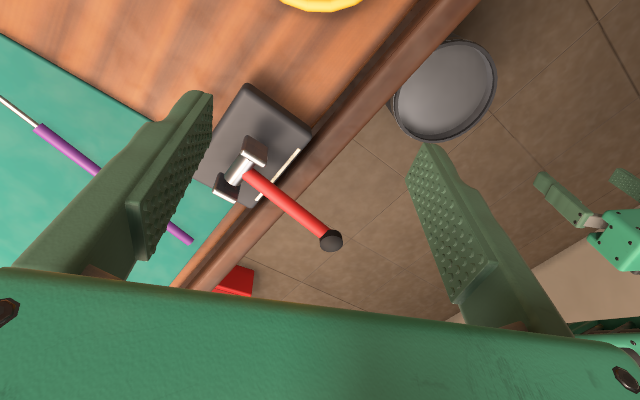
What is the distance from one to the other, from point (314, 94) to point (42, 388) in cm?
34.8

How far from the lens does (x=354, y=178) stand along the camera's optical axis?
1.330 metres

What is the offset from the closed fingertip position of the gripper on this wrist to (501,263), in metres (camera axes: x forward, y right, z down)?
(-0.055, 0.052, 0.046)

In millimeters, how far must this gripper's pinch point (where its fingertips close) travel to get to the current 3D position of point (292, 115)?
217

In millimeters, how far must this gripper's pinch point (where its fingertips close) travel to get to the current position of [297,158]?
251

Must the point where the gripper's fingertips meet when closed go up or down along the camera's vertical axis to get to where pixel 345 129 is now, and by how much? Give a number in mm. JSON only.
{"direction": "up", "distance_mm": 53}

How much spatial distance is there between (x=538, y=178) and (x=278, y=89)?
1.220ft

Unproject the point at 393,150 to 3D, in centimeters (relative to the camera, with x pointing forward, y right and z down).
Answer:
(126.2, 29.5, -19.9)

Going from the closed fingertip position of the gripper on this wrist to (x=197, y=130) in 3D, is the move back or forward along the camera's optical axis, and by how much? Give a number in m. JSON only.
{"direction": "back", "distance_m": 0.033}

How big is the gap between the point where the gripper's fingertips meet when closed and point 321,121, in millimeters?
346

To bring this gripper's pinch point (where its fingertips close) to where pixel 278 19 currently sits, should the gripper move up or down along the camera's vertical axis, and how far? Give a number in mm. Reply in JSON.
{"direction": "up", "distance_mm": 148}

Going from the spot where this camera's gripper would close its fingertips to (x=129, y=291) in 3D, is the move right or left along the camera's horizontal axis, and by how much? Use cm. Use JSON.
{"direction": "left", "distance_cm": 2.6}

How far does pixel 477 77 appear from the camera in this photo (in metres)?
0.866

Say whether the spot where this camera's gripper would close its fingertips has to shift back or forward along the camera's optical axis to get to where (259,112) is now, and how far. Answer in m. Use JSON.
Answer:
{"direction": "forward", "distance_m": 0.181}

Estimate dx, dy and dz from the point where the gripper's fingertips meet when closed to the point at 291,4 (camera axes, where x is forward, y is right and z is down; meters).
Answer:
(0.140, -0.025, -0.149)

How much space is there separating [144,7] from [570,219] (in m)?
0.520

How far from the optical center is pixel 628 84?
1.164 m

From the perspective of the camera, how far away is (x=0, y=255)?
45.4cm

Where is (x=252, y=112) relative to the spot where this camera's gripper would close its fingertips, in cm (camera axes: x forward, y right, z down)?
(18.1, -6.9, -6.2)

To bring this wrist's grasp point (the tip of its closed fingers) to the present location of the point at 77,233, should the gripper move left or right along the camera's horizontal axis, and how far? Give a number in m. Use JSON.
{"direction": "left", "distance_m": 0.048}
